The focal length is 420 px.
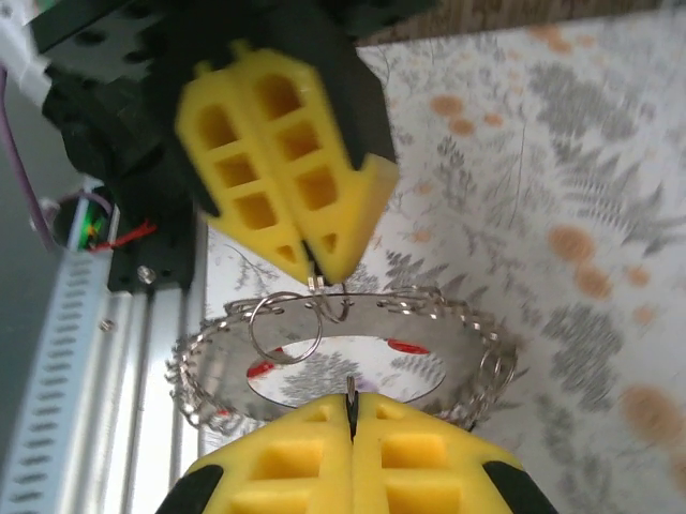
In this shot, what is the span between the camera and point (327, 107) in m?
0.096

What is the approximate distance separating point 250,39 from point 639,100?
21.40 inches

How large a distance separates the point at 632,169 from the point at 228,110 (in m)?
0.450

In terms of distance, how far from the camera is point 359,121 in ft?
0.316

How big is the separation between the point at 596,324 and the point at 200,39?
0.339m

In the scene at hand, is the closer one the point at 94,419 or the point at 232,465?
the point at 232,465

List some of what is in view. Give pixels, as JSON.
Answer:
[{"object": "keyring", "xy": [209, 365]}]

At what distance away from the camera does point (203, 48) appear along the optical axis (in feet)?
0.317

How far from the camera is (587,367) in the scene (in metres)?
0.305

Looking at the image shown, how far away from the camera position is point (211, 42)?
0.315 feet

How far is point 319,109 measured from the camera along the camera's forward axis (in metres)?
0.097

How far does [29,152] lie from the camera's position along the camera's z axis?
1.518ft

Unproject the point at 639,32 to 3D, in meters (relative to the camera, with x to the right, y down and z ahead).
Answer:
(0.396, -0.303, 0.559)

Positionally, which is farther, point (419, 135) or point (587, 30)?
point (587, 30)

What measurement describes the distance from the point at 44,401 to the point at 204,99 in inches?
12.35

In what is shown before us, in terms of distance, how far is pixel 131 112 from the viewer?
296 millimetres

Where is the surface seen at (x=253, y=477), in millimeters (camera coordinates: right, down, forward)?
(-14, 34, 63)

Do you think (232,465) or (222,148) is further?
(222,148)
